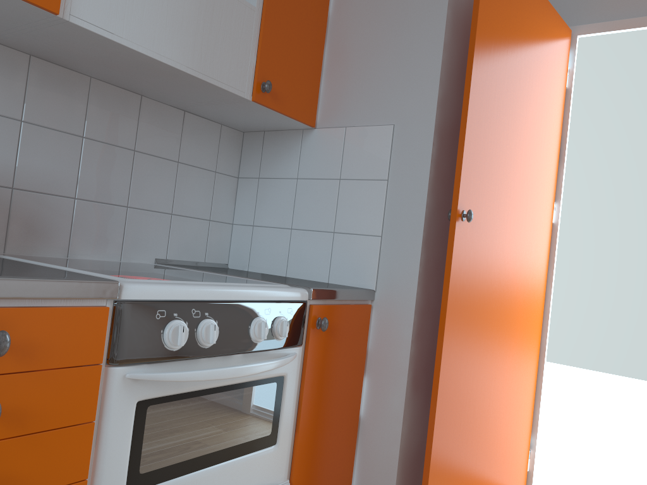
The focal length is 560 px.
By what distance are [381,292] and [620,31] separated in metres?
1.54

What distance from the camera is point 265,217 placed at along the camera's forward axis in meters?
2.13

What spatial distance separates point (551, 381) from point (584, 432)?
4.03 m

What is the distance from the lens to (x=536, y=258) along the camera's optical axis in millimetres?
2231

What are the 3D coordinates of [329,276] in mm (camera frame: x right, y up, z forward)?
(79, -139, 1938)

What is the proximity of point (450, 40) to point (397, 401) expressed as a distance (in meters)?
1.17

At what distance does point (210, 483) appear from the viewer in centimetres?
127

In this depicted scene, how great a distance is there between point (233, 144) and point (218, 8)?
2.15ft

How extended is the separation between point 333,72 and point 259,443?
129 centimetres

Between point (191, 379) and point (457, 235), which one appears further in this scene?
point (457, 235)

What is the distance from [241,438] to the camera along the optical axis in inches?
53.3

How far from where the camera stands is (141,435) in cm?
111

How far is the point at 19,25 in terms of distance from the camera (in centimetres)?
132

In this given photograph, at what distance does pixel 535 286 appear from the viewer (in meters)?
2.24

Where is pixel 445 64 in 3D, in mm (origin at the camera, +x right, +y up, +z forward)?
(448, 553, 1803)

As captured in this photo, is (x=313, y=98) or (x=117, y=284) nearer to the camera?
(x=117, y=284)

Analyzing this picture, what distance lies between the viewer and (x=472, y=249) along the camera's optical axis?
1.78m

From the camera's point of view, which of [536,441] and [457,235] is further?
[536,441]

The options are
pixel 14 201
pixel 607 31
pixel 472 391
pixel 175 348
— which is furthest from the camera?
pixel 607 31

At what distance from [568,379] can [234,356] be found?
1276 cm

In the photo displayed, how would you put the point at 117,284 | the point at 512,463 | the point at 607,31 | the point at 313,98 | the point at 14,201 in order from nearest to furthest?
the point at 117,284, the point at 14,201, the point at 313,98, the point at 512,463, the point at 607,31

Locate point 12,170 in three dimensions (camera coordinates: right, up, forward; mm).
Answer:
(-800, 178, 1525)

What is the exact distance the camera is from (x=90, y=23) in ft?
4.28
